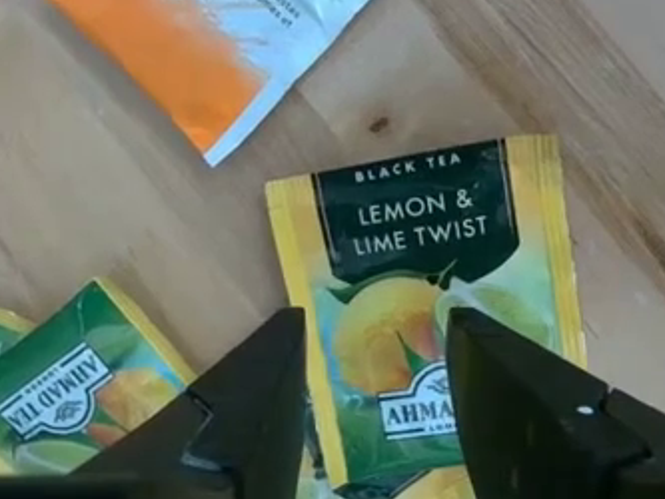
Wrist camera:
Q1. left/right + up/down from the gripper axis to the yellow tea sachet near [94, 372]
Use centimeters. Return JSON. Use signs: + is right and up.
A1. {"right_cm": -7.0, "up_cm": -3.5}

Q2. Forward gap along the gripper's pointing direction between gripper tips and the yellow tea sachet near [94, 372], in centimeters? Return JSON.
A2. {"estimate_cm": 4.7}

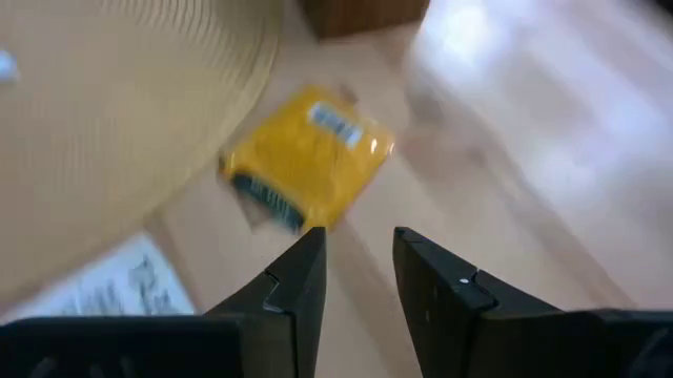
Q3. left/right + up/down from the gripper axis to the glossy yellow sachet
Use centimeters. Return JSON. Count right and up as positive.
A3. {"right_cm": -2.7, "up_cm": 0.7}

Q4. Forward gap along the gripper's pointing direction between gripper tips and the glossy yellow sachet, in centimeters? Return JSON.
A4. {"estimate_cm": 6.9}

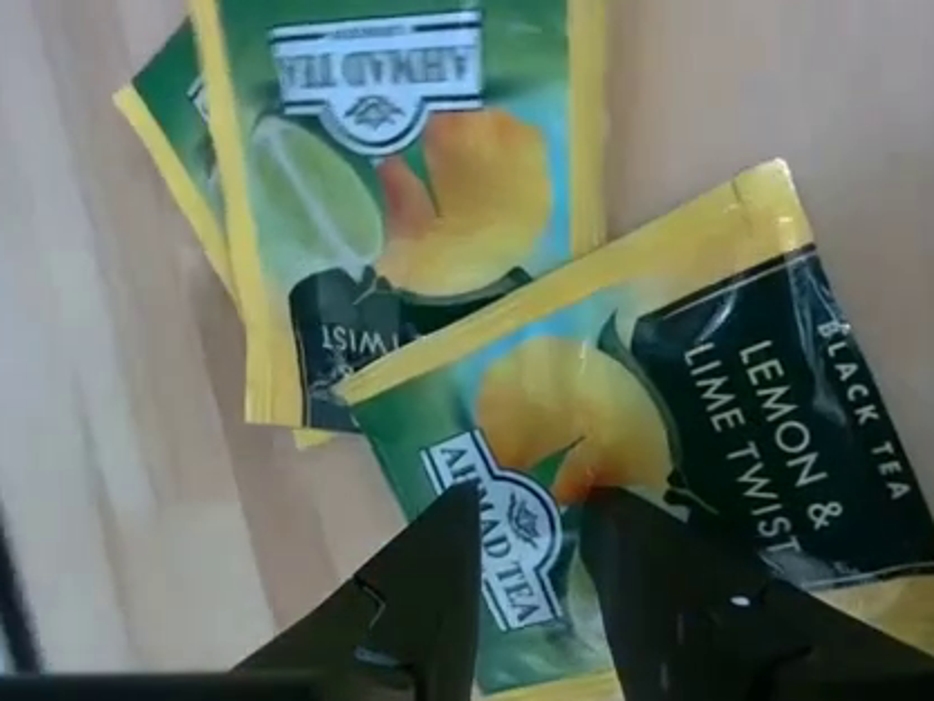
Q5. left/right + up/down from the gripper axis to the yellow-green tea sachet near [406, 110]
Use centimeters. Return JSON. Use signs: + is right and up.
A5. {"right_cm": -2.1, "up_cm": 5.8}

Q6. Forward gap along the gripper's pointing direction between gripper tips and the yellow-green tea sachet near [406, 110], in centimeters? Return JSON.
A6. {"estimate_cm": 0.6}

